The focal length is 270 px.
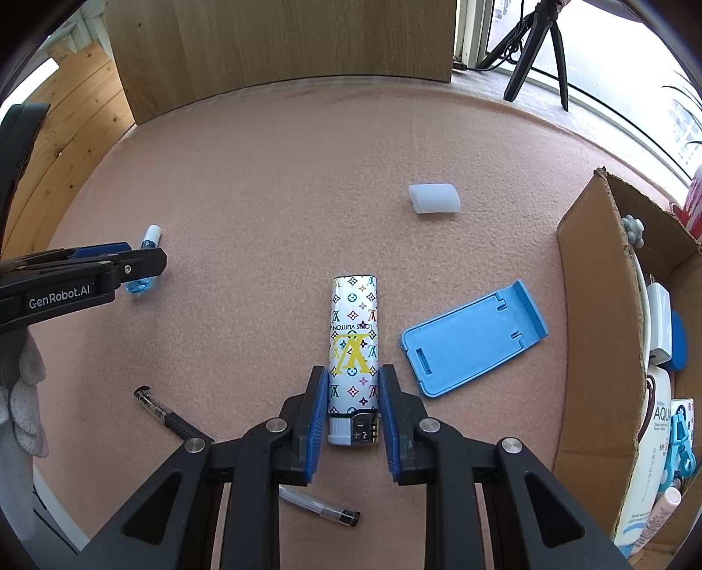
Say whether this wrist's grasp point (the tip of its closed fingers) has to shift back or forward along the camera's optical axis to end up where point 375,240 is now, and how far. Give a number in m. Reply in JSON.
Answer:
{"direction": "forward", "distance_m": 0.026}

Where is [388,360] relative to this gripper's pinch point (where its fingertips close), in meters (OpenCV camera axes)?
(0.016, -0.009, 0.001)

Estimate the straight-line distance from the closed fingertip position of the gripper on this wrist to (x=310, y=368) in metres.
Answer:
0.022

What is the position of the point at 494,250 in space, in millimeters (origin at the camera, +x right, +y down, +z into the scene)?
(87, -33, 148)

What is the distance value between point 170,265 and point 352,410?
16.1cm

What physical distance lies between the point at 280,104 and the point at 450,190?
8.97 inches

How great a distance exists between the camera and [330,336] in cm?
12.6

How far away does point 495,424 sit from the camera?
113 mm

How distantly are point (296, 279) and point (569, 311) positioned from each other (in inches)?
6.52

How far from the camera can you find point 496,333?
0.412 feet

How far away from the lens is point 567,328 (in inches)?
4.96

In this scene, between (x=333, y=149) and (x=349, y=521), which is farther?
(x=333, y=149)

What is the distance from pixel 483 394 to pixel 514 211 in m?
0.128

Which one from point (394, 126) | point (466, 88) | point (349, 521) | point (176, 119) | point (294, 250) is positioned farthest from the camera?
point (176, 119)

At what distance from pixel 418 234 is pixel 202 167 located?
206mm

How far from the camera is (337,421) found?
0.107 metres

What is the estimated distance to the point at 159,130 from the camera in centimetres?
26.8

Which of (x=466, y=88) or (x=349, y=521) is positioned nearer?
(x=349, y=521)

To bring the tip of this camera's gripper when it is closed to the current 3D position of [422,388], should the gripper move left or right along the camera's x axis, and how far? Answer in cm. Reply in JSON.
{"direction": "right", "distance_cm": 3.2}

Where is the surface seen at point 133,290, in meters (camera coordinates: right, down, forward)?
(-0.156, -0.010, 0.146)

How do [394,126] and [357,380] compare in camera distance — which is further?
[394,126]

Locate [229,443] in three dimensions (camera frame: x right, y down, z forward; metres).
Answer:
(-0.039, 0.044, 0.071)

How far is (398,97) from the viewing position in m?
0.222

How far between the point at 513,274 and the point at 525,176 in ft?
0.342

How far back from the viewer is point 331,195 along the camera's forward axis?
0.562 ft

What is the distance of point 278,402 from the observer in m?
0.125

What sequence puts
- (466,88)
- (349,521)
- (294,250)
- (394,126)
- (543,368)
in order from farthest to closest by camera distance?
(466,88)
(394,126)
(294,250)
(543,368)
(349,521)
